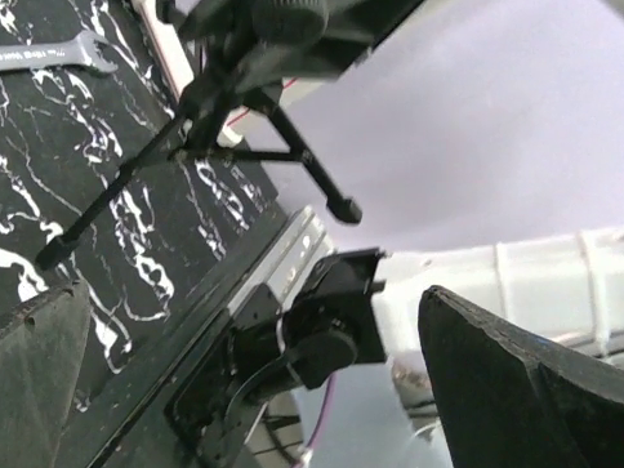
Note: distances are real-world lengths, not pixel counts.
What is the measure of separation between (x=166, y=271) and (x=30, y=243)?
0.12 m

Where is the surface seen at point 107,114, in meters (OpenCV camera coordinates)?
(-0.176, -0.103, 0.463)

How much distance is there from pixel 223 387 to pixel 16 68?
289mm

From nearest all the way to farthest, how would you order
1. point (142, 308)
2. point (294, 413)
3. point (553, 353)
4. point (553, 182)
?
point (553, 353) < point (142, 308) < point (294, 413) < point (553, 182)

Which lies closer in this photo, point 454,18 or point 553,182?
point 454,18

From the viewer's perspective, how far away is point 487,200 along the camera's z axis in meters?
0.66

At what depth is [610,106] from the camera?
0.58 metres

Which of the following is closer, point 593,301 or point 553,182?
point 593,301

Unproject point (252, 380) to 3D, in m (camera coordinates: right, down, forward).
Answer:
(-0.048, 0.116, 0.437)

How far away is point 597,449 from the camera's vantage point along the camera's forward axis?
7.5 cm

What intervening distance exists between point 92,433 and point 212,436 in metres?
0.10

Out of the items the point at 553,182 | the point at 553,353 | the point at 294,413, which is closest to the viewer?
the point at 553,353

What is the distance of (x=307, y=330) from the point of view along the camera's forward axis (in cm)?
40.3

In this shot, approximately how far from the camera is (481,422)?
0.366 feet

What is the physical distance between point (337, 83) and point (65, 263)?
1.270ft

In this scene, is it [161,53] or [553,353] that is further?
[161,53]

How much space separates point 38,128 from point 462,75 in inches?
16.79

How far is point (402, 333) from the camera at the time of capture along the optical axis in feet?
1.29

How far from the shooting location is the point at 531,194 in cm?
64.0

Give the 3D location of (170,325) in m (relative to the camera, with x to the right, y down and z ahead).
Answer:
(-0.111, 0.072, 0.431)

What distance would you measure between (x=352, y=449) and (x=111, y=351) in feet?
1.04

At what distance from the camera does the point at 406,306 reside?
0.39m

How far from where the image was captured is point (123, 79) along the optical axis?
50.2cm
